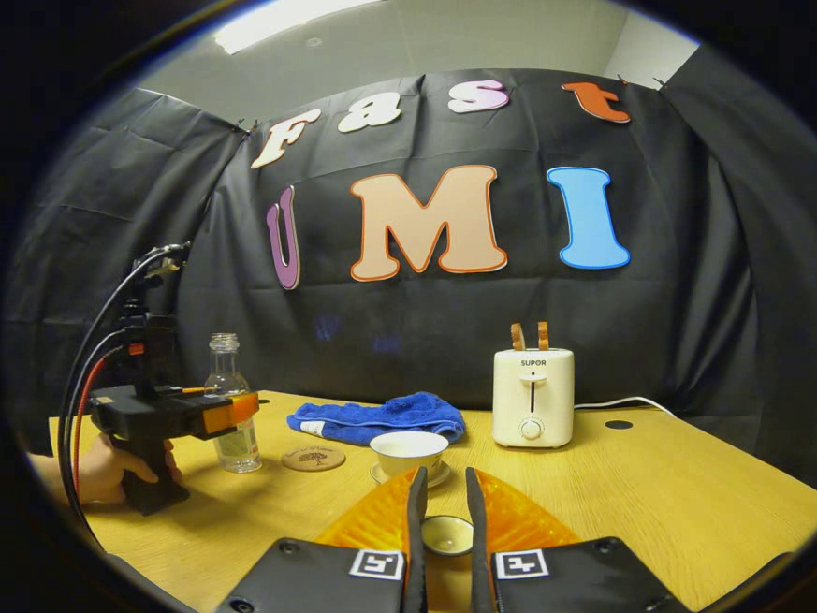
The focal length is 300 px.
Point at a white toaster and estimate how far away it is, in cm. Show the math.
Location: (534, 372)
Opposite edges: (493, 398), (573, 398)
Size in the image = 573 − 493 = 80 px
Actual size ≈ 12.3 cm
Distance = focal length × actual size / size in the image = 300 × 12.3 / 80 = 46.1 cm
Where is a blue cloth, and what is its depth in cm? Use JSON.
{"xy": [351, 423], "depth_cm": 49.2}
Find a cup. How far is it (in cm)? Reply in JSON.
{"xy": [409, 448], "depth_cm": 33.5}
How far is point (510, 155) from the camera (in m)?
0.61
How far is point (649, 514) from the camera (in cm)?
19.4
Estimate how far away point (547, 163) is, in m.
0.60
